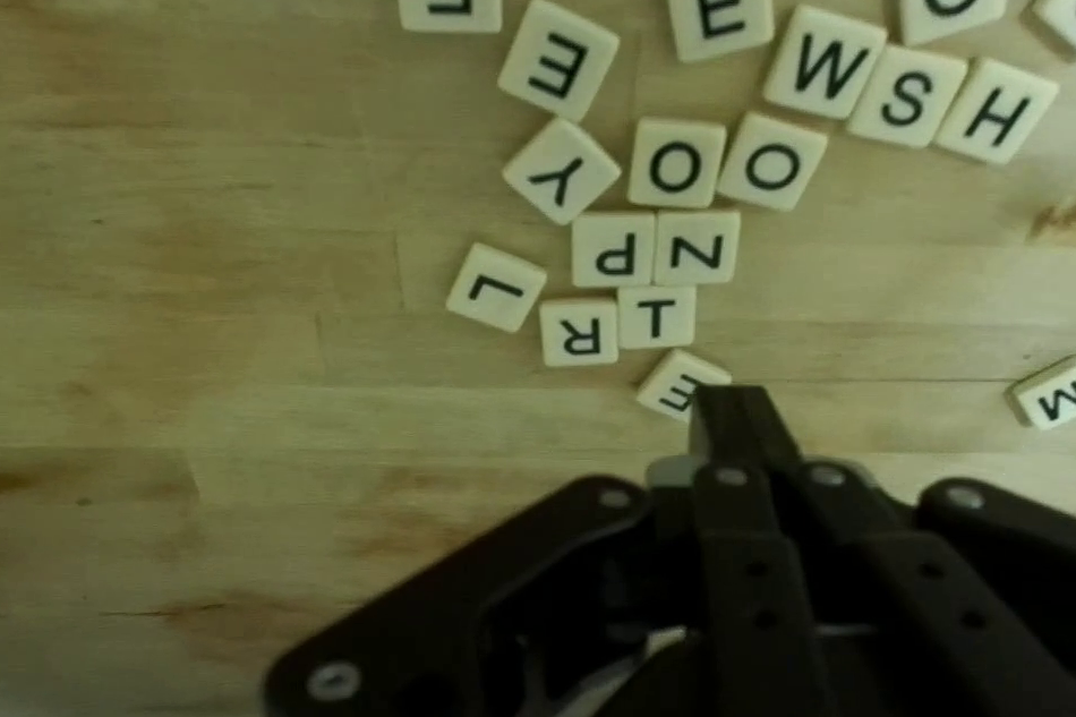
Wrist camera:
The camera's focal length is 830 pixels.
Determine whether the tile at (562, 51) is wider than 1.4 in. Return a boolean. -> False
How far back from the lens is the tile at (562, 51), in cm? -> 15.9 cm.
